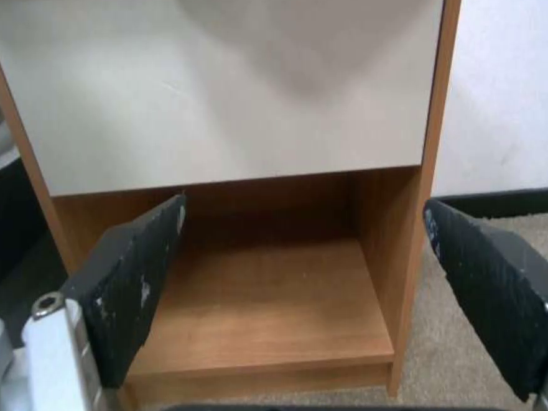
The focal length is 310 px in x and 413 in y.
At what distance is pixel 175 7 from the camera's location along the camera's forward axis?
0.769 feet

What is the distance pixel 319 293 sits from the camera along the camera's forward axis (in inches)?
19.73

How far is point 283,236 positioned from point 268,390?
0.229m

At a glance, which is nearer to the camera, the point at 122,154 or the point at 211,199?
the point at 122,154

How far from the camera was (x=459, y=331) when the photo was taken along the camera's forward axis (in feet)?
1.732

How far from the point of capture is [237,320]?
48.1cm

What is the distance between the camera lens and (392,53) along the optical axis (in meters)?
0.243

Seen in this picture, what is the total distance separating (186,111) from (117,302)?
0.660 feet

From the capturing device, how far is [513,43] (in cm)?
52.6

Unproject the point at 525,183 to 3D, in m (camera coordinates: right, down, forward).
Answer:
(0.531, -0.035, 0.621)

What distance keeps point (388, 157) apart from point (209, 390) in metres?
0.356

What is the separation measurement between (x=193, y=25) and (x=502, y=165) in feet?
2.141

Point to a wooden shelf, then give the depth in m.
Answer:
(262, 304), 0.497 m

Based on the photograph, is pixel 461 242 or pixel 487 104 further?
pixel 487 104

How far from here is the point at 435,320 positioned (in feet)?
1.802

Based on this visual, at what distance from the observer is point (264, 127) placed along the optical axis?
0.266 meters

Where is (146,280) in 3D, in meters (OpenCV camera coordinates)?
(-0.040, 0.018, 0.097)

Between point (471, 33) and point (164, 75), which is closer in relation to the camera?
point (164, 75)
